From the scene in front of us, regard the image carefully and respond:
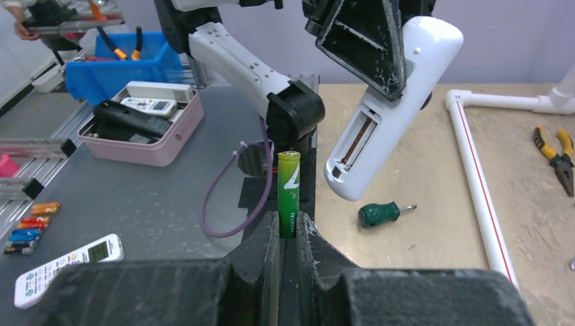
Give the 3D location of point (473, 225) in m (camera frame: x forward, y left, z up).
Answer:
(0.435, -0.269, -0.087)

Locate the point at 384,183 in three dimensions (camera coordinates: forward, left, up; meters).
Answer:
(0.501, -0.156, -0.027)

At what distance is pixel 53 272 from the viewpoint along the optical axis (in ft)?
1.317

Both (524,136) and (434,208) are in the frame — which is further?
(524,136)

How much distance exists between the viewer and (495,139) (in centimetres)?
55.8

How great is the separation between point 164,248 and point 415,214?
38.7 centimetres

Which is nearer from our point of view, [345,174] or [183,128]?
[345,174]

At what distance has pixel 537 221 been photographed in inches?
17.14

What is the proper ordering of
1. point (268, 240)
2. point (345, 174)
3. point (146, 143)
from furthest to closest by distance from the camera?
point (146, 143) → point (345, 174) → point (268, 240)

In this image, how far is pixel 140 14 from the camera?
2.443ft

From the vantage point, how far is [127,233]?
0.462 metres

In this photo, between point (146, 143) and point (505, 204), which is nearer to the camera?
point (505, 204)

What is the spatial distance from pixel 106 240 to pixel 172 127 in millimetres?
224

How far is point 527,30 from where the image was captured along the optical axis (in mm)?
627

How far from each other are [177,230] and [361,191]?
33.7 cm

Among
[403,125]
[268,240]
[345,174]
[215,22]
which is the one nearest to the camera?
[268,240]

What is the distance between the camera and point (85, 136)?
0.549 m

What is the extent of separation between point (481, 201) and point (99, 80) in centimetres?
78.9

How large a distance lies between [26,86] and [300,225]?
3.046 meters

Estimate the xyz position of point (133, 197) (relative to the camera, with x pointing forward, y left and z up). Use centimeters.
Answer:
(51.3, 28.0, -5.3)

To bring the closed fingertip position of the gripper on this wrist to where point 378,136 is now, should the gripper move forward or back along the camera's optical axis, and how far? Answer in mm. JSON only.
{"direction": "forward", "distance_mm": 63}

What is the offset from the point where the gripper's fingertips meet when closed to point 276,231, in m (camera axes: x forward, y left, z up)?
(-0.040, 0.004, 0.002)

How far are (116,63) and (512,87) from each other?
880 mm

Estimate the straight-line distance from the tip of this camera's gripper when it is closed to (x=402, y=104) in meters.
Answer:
0.114

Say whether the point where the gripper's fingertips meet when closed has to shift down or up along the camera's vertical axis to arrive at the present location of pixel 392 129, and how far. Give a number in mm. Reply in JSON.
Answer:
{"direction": "up", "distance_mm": 53}

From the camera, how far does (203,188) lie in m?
0.517

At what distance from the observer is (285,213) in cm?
13.9
